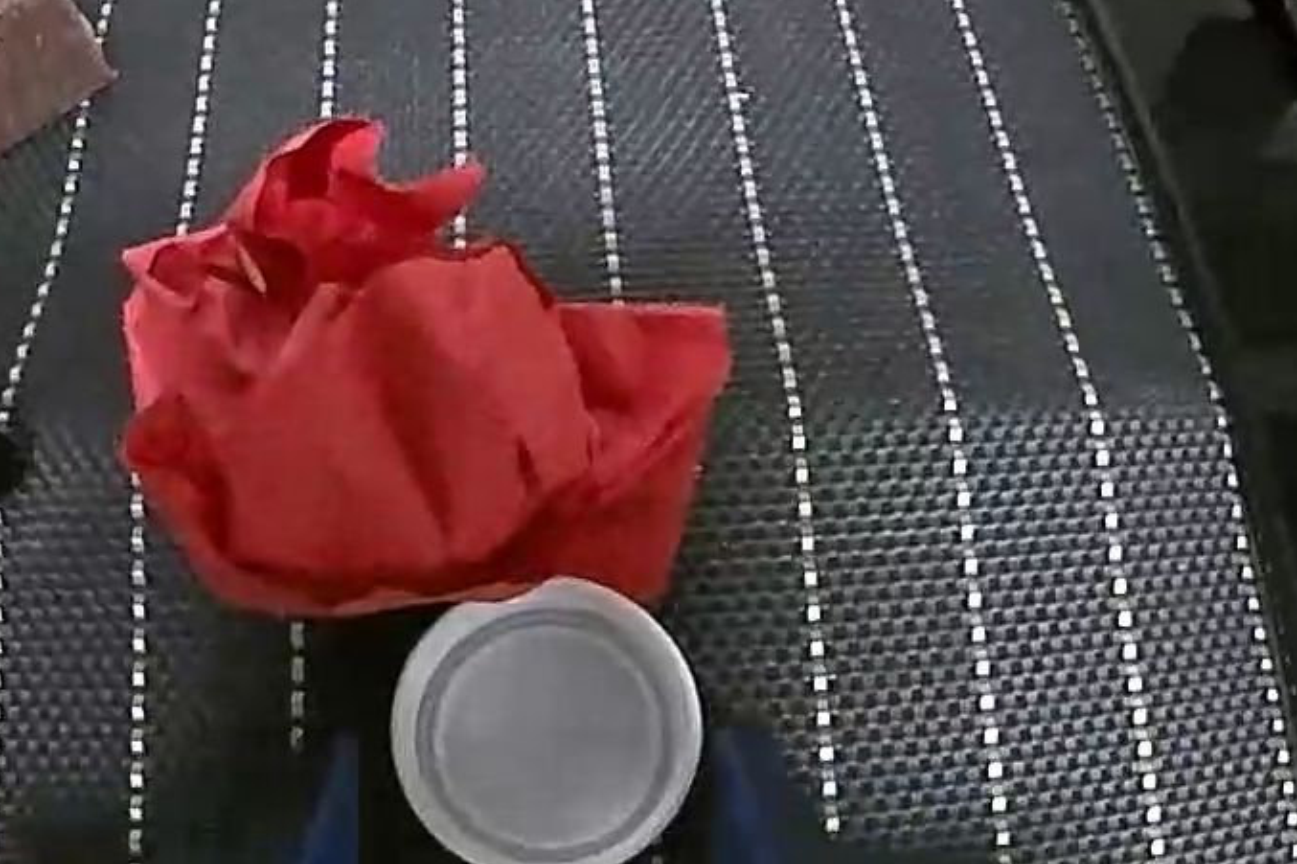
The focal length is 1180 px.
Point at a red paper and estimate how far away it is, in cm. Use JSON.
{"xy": [372, 412], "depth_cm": 9.7}
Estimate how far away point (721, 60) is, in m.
0.17
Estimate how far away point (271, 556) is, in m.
0.10
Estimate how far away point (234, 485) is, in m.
0.10
